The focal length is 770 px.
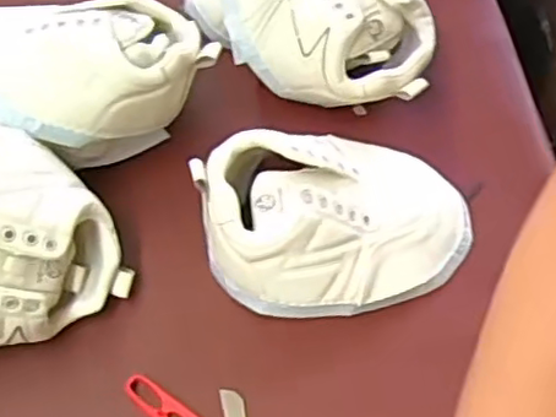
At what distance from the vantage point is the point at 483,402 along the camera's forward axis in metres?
0.397

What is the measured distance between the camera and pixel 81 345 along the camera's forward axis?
0.578 m

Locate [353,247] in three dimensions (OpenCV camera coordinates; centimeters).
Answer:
(5.7, 2.9, 58.4)

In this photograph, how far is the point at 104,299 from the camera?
57.8 centimetres

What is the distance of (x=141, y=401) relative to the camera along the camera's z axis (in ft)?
1.791

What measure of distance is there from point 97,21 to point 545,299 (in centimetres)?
38.5

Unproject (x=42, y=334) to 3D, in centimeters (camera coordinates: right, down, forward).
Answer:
(-16.9, 9.0, 55.2)

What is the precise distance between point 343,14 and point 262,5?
69 millimetres

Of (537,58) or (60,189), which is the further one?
(537,58)

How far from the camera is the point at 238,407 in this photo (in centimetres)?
55.3

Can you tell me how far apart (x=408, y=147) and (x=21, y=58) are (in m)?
0.323

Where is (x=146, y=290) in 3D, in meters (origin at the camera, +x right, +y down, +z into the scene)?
(-0.103, 0.063, 0.600)

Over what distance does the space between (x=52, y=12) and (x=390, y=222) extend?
0.312 metres

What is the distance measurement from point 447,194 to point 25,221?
13.31 inches

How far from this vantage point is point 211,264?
61.7 centimetres

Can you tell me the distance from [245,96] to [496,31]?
0.840 ft

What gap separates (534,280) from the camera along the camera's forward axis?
38.7 centimetres

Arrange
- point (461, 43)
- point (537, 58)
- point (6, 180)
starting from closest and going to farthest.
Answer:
1. point (6, 180)
2. point (461, 43)
3. point (537, 58)

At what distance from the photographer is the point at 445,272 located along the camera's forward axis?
616mm

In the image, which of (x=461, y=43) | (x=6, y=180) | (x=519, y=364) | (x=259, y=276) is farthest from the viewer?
(x=461, y=43)

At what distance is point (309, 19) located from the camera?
0.642 meters

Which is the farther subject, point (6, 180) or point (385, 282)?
point (385, 282)

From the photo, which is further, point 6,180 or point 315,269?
point 315,269
